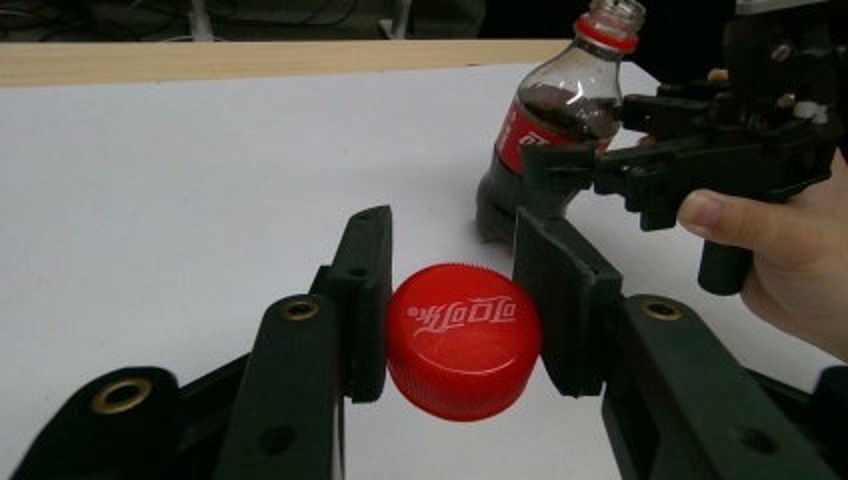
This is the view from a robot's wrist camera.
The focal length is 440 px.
### Could you estimate how far the red cap located at x=463, y=339 is from the camera?
[a] 163 millimeters
[b] 309 millimeters
[c] 86 millimeters
[d] 45 millimeters
c

### In this image, is the red cap located at x=463, y=339 narrower than 10 millimeters?
[a] No
[b] Yes
a

